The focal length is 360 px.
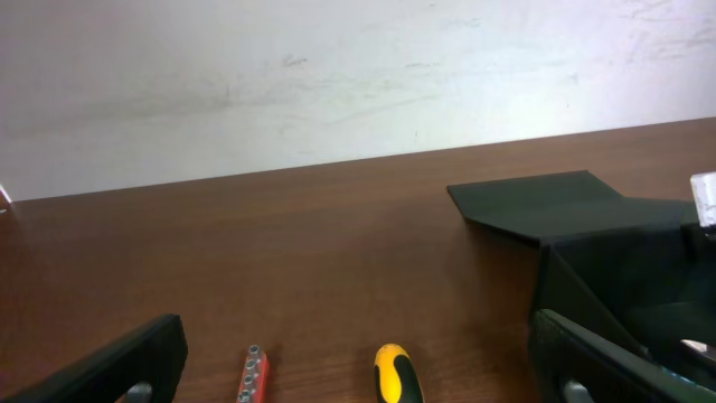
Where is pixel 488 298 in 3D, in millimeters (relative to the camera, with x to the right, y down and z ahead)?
(119, 88, 333)

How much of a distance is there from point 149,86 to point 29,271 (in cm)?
29.8

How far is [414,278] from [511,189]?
0.732 feet

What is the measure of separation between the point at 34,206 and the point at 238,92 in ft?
1.301

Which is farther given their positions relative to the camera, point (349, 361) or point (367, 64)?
point (367, 64)

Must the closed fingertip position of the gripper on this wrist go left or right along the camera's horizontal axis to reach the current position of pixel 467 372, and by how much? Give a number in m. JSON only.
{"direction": "right", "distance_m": 0.081}

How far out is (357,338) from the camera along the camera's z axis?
0.307 metres

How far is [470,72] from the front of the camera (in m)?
0.585

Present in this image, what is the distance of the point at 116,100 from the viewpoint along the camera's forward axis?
562 millimetres

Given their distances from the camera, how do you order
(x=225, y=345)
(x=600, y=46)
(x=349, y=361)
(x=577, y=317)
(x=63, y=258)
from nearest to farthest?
(x=577, y=317), (x=349, y=361), (x=225, y=345), (x=63, y=258), (x=600, y=46)

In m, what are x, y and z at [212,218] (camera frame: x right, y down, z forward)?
(-0.207, 0.023, 0.510)

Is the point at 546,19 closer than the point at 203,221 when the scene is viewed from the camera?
No

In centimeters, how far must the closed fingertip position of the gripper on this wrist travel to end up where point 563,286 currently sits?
21.8

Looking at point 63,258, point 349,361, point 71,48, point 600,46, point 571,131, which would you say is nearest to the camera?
point 349,361

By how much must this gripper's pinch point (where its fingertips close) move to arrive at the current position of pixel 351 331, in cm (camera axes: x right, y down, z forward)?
(-0.6, 7.8, 21.9)

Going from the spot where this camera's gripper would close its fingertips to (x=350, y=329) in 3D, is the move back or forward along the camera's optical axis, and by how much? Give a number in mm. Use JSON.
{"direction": "forward", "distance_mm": 220}

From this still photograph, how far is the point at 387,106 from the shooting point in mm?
603

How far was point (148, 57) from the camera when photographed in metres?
0.537

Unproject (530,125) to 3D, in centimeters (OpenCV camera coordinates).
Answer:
(30.4, -13.6, 64.2)

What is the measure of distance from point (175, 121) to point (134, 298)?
1.042 ft

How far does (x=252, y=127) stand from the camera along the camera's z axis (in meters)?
0.600

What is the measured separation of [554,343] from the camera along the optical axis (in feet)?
0.276

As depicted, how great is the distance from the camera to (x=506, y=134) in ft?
2.123

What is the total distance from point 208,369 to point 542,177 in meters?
0.480

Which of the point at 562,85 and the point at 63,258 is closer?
the point at 63,258

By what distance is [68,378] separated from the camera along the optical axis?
0.200 ft

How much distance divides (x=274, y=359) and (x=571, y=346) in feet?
0.870
